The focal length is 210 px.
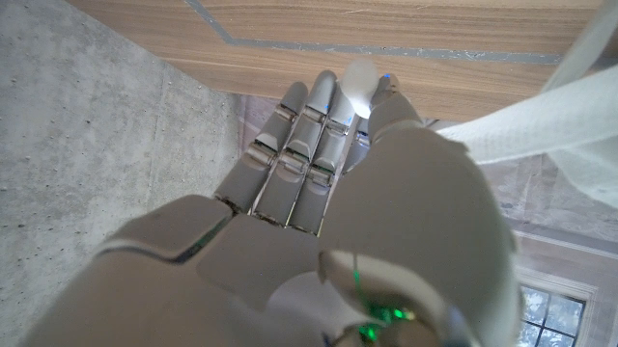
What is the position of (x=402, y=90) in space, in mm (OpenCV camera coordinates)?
(157, -148, 378)

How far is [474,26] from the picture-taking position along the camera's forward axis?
0.212 metres

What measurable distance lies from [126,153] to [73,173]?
0.085 m

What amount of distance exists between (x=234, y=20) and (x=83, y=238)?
0.432 metres

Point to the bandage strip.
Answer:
[550, 125]

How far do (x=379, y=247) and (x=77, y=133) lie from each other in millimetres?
507

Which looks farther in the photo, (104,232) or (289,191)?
(104,232)

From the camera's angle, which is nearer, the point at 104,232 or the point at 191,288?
the point at 191,288

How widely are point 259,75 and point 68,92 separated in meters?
0.298

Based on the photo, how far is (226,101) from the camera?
677mm

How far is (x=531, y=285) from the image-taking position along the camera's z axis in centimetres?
44.3

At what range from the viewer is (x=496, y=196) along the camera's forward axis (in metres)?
0.463

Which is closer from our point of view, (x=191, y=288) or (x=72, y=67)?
(x=191, y=288)

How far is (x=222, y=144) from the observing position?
0.699 metres

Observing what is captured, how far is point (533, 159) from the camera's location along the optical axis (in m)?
0.455

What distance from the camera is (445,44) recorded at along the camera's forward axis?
0.805 ft

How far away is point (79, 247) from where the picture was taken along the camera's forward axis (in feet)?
1.242

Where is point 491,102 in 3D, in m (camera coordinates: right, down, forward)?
(0.302, -0.122, 0.362)
